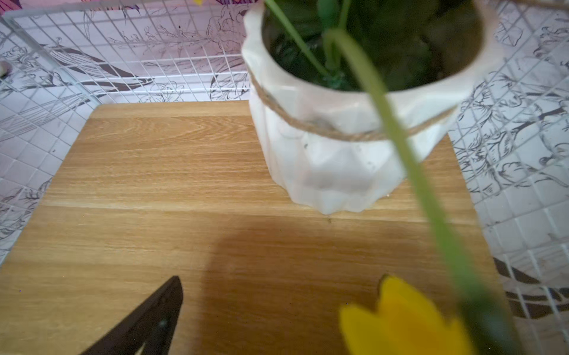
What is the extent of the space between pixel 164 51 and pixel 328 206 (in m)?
0.258

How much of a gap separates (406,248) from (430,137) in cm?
6.5

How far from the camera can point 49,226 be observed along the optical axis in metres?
0.137

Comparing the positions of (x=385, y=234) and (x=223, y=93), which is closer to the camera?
(x=385, y=234)

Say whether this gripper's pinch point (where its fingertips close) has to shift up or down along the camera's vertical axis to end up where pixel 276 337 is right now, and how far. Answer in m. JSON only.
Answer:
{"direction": "down", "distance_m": 0.024}

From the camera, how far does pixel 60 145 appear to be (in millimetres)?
185

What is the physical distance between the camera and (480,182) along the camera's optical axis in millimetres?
136

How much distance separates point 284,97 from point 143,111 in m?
0.171

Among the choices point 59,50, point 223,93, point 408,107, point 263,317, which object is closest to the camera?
point 408,107

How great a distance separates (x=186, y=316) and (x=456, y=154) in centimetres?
20.2

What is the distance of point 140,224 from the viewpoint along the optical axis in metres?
0.131

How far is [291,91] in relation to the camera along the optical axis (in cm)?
6.4

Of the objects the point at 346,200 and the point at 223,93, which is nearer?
the point at 346,200

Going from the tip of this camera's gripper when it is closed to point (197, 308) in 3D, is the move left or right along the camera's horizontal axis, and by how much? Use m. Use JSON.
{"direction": "left", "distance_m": 0.045}

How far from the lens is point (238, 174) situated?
0.461 ft

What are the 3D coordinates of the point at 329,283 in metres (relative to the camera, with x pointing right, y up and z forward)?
(0.026, -0.053, 0.105)

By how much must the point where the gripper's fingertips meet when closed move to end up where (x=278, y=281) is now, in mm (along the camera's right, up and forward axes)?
(-2, -3, 12)

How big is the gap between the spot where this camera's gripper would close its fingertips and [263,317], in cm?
2.1

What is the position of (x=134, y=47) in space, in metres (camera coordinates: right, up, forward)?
(-0.180, 0.147, 0.247)

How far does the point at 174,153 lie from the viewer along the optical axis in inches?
6.11

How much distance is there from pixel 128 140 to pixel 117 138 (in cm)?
1.1

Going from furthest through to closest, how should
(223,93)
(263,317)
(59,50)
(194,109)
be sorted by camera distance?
(59,50)
(223,93)
(194,109)
(263,317)

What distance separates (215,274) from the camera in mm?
112

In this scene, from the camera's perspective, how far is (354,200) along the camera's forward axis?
103 millimetres

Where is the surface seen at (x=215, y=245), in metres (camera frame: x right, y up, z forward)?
(-0.039, -0.040, 0.120)

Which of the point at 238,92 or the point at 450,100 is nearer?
the point at 450,100

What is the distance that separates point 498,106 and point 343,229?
16.6cm
